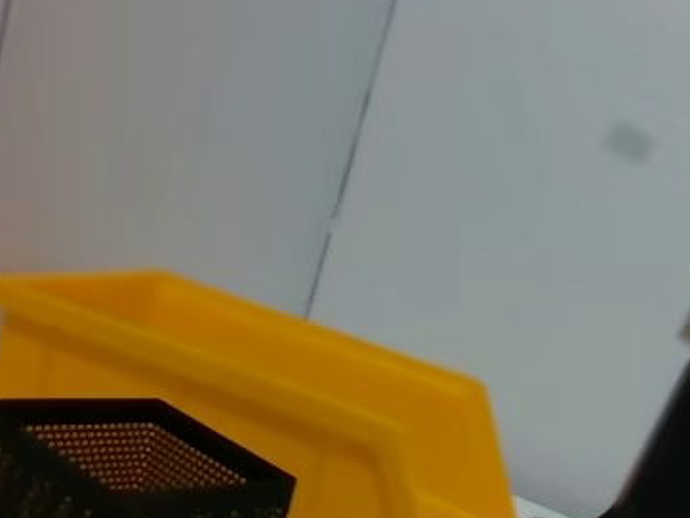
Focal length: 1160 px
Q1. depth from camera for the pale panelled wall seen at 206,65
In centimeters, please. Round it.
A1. The pale panelled wall seen at 206,65 lies at roughly 68 centimeters from the camera.

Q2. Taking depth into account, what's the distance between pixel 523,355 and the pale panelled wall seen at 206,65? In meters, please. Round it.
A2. Taking depth into account, pixel 523,355 and the pale panelled wall seen at 206,65 are 0.33 meters apart.

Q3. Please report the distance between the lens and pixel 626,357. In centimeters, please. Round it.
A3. Along the camera's viewing axis, pixel 626,357 is 83 centimeters out.

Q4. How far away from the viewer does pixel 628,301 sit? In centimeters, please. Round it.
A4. Measured from the camera, pixel 628,301 is 83 centimeters away.

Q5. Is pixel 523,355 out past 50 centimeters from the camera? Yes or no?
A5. yes

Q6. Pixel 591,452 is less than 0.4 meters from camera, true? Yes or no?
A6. no

